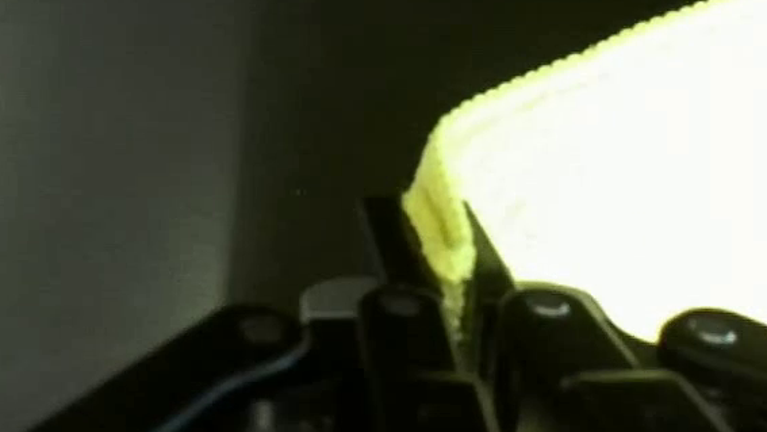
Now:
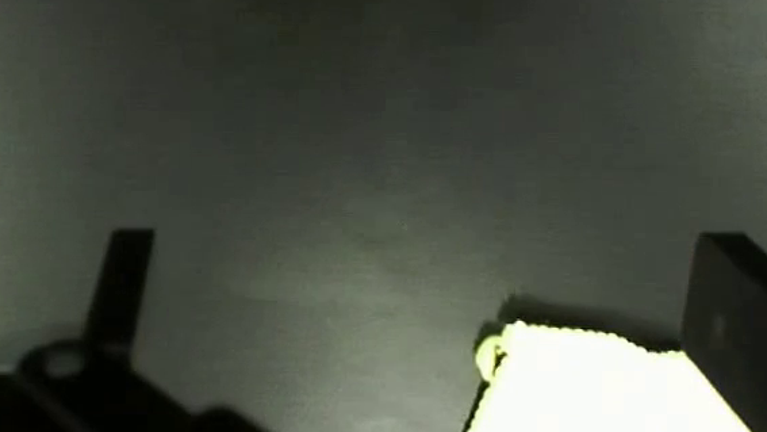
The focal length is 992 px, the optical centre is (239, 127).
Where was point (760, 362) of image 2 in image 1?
on the gripper
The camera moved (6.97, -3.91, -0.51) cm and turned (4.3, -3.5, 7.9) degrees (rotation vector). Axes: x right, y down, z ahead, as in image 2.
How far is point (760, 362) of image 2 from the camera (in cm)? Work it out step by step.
In image 1: it moves with the camera, so can't triangulate
Depth by eye ≈ 13.9 cm
